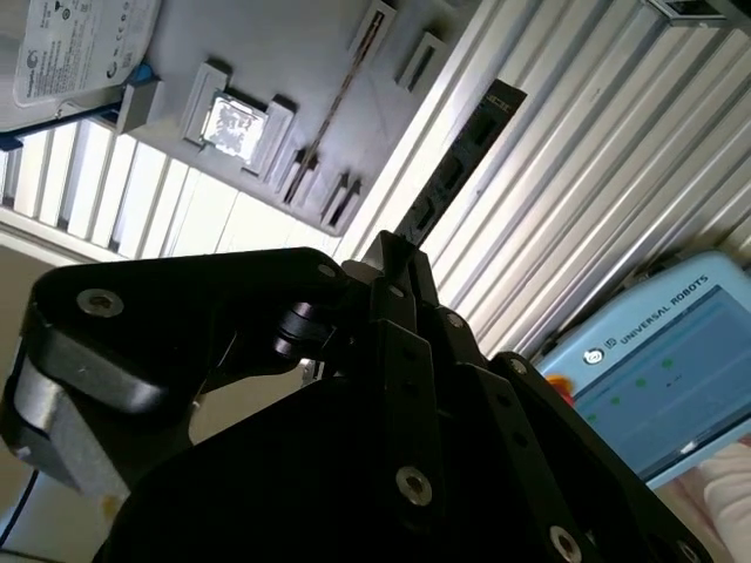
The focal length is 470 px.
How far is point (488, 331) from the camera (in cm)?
42.1
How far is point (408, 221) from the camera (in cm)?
15.8
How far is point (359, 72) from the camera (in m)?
0.30
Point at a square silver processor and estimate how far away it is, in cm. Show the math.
Location: (232, 128)
Endpoints: (207, 115), (258, 139)
Span in pixels = sqrt((258 - 207)**2 + (139 - 115)**2) = 56 px
True span ~ 3.6 cm
Distance from the camera = focal length * true span / span in pixels = 470 * 3.6 / 56 = 30.2 cm
